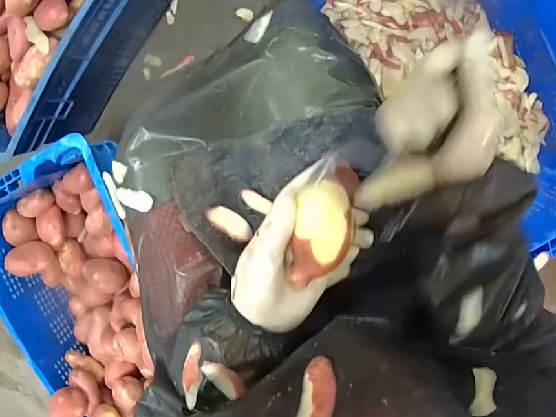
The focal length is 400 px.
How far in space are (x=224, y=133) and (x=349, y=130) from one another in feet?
0.42

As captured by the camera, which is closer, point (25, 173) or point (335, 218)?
point (335, 218)

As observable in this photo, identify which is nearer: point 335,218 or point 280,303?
point 335,218

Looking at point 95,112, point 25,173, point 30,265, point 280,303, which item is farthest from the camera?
point 95,112

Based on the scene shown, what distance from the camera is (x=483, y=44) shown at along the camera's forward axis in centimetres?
20.8

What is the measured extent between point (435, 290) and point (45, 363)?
2.486 feet

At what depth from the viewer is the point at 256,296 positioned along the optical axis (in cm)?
30.8

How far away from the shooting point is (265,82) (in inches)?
13.63

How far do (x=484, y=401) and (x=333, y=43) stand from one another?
0.32 meters

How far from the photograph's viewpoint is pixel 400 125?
0.24 meters

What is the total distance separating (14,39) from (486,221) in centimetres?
68.2

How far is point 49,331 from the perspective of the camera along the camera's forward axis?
2.383ft

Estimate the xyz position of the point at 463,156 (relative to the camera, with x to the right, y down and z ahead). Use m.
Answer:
(0.127, -0.037, 0.250)

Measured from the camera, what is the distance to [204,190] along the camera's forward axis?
0.41 m

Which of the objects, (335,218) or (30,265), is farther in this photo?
(30,265)

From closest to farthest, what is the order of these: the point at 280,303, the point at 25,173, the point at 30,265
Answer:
the point at 280,303 < the point at 25,173 < the point at 30,265

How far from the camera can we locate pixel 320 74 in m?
0.34

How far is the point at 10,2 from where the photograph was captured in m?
0.44

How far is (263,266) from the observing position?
0.999 feet

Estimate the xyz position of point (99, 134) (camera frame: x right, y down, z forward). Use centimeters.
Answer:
(-40.2, -16.9, 81.8)

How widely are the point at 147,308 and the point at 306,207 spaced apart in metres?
0.23

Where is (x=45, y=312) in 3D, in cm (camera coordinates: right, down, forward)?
(-51.2, 22.1, 73.8)

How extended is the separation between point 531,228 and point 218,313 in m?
0.52
